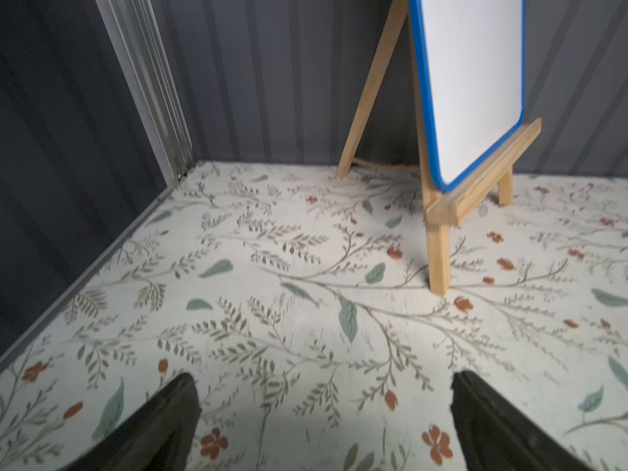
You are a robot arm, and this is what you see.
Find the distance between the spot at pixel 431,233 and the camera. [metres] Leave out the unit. 0.212
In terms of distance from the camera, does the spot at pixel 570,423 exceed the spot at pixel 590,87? no
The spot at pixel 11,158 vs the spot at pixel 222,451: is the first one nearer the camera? no
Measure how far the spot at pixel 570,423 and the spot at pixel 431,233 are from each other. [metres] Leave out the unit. 0.136
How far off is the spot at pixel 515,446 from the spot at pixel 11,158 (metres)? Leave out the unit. 0.402
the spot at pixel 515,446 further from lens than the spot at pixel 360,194 no
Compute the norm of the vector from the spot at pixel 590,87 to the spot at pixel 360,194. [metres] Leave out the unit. 0.360
